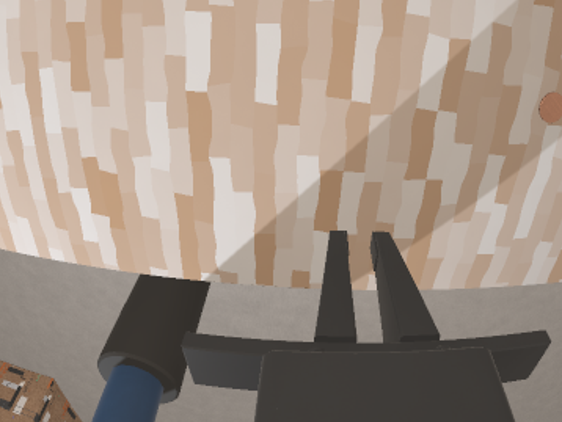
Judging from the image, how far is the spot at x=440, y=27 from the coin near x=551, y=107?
roughly 99 mm
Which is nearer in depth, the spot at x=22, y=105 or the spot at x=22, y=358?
the spot at x=22, y=105
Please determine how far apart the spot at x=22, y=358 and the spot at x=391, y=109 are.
roughly 2359 mm
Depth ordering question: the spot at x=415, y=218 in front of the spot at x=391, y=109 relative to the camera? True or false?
false
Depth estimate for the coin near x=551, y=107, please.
roughly 213 mm
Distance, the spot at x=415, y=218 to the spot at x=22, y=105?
roughly 298 mm
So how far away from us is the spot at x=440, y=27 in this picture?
roughly 198 mm
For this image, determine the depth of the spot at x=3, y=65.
roughly 226 mm
